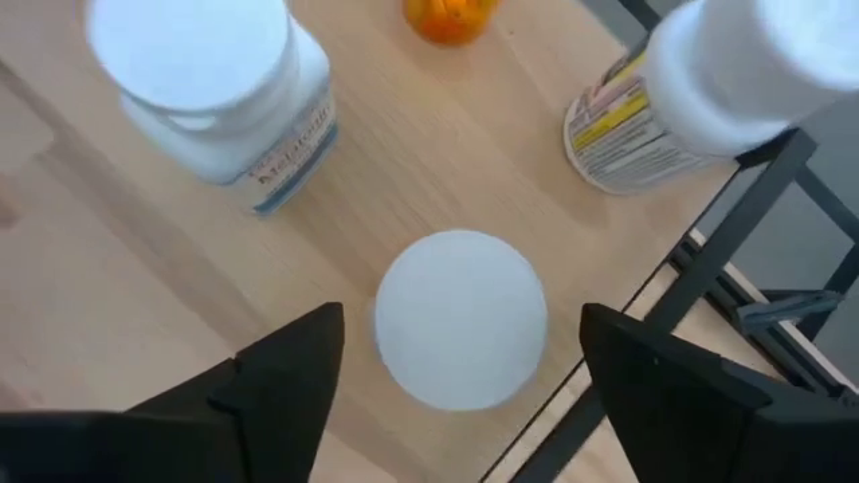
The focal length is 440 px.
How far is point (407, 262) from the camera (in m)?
0.109
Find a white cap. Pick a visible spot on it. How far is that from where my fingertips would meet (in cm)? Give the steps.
Where the fingertips would meet: pixel (469, 320), depth: about 10.9 cm
White cap: pixel (461, 289), depth: about 10.8 cm
Forward = object depth - fingertip depth = 10.8 - 10.9 = -0.1 cm
Right of the fingertips: about -0.2 cm
Down from the fingertips: about -0.8 cm
Total distance = sqrt(forward^2 + right^2 + down^2) = sqrt((-0.1)^2 + (-0.2)^2 + (-0.8)^2) = 0.8 cm
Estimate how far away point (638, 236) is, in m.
0.192
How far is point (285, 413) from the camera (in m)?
0.073
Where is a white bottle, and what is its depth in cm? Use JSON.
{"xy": [215, 81], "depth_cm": 8.9}
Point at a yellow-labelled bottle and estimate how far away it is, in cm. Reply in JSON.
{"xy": [678, 101], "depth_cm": 12.8}
